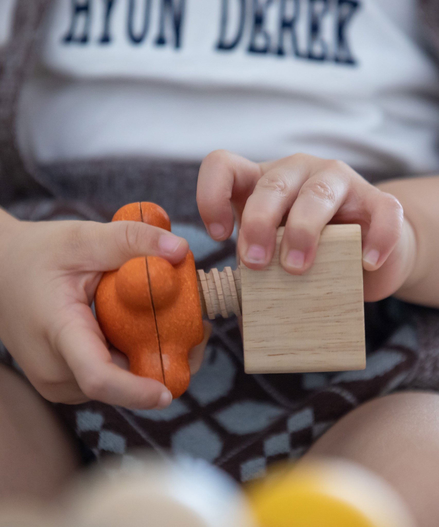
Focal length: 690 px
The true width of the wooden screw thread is 1.6 centimeters.
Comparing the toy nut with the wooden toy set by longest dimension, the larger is the wooden toy set.
